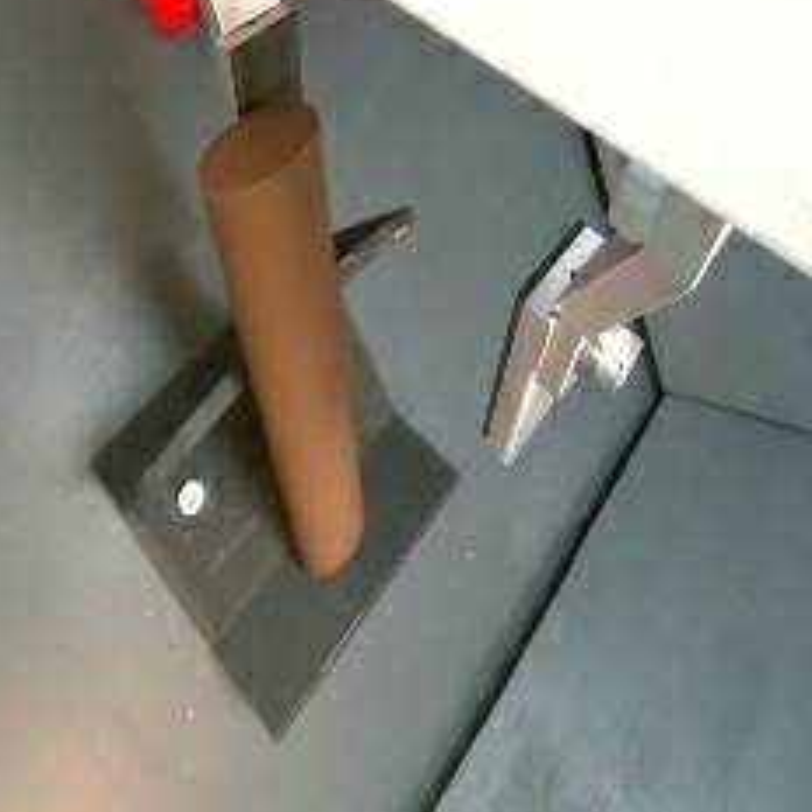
Input: Not the length, the width: how wide is the stubby brown cylinder at (264, 180)?
Output: Roughly 2.9cm.
Input: i need the depth for the stubby brown cylinder at (264, 180)
Output: I'd say 12.4cm.
